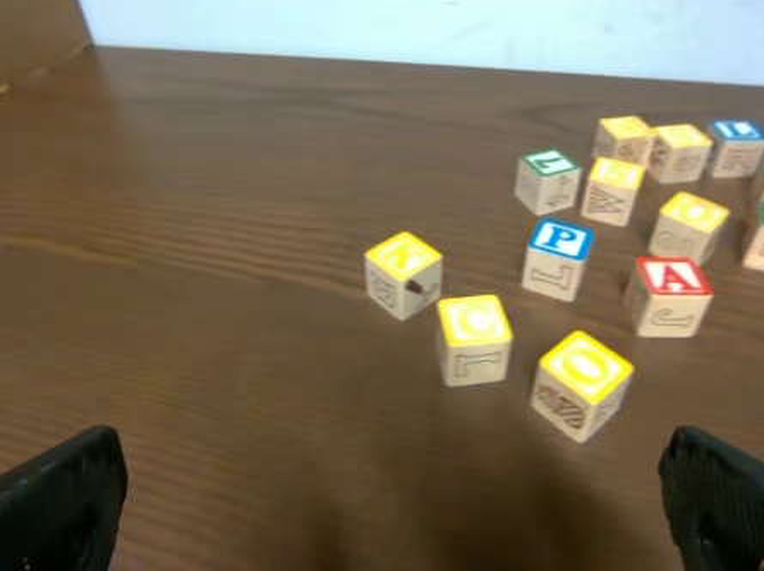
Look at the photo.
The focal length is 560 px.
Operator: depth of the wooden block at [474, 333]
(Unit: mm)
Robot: 253 mm or so.
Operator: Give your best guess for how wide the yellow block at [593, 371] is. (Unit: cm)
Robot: Looks like 3 cm.
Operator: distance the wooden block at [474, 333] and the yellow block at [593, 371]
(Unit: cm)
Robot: They're about 5 cm apart.
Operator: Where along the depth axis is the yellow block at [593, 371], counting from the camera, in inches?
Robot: The camera is 9 in from the yellow block at [593, 371].
